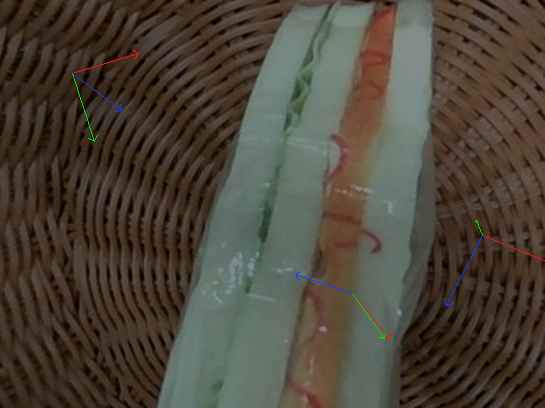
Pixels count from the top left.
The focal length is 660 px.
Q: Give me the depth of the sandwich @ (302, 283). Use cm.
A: 14.5 cm.
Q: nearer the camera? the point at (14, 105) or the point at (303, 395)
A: the point at (303, 395)
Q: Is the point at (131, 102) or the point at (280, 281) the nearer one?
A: The point at (280, 281) is nearer the lens.
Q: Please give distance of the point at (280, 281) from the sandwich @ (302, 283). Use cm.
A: Somewhere around 0.5 cm.
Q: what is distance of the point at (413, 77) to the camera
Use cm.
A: The point at (413, 77) sits about 17.1 cm away.
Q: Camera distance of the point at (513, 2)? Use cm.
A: 21.1 cm or so.
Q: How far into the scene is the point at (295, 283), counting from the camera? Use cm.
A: Around 14.5 cm.
